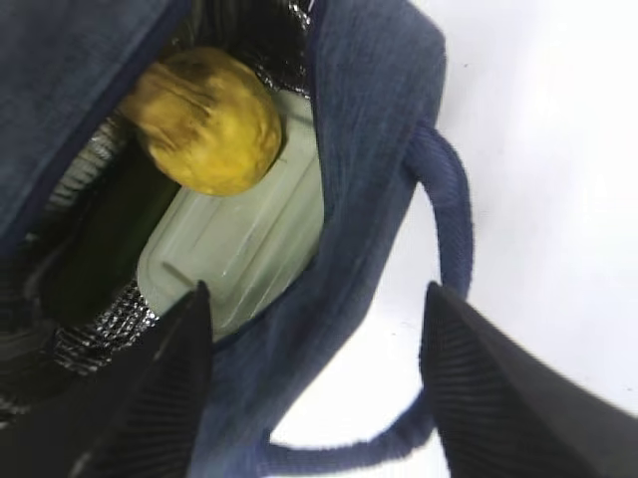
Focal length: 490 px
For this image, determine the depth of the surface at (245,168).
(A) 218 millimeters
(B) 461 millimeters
(A)

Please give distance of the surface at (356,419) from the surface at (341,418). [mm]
10 millimeters

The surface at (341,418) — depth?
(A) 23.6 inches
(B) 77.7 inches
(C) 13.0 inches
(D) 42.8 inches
(C)

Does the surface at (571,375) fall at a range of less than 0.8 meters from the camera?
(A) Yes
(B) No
(A)

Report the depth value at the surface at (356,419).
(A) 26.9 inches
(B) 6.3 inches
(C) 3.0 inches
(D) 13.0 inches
(D)

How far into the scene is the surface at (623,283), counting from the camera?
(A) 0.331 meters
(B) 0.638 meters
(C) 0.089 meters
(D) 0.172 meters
(A)

